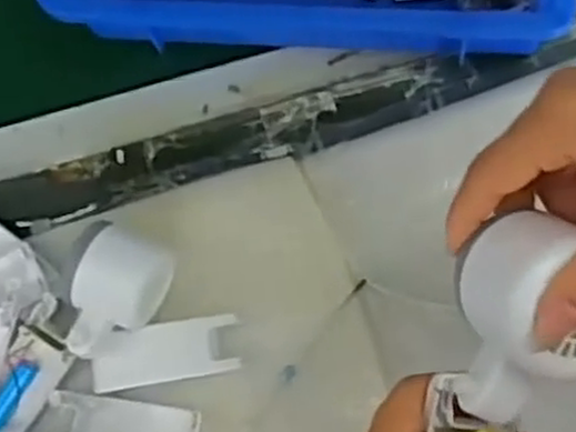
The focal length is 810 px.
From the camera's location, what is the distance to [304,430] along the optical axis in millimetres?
536

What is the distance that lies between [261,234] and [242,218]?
0.69 inches

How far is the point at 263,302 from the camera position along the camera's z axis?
0.550 m

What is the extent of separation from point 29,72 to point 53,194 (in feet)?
1.540

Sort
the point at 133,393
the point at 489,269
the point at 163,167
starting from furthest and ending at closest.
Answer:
the point at 163,167 > the point at 133,393 > the point at 489,269

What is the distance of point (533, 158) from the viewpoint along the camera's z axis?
0.298 metres

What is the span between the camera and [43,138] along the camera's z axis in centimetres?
62.4

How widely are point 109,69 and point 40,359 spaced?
561 millimetres

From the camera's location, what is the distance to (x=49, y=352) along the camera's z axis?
55.8 centimetres

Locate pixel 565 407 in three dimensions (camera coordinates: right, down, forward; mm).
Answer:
(185, 127, 528)

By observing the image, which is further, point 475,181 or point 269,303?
point 269,303

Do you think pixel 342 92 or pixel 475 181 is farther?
pixel 342 92

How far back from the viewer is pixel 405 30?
59.3 centimetres

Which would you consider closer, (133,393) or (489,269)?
(489,269)

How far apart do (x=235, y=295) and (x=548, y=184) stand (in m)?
0.269

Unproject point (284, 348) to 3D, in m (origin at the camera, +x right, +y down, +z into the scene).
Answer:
(-0.001, 0.087, 0.545)

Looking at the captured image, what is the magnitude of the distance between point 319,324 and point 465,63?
8.59 inches

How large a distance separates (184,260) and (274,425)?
0.124 meters

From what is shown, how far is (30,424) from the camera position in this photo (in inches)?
21.93

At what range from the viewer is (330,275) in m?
0.554

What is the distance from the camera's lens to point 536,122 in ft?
0.966

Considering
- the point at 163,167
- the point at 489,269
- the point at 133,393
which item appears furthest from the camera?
the point at 163,167

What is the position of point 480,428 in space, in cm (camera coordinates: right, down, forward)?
(7.7, 8.4, 32.0)
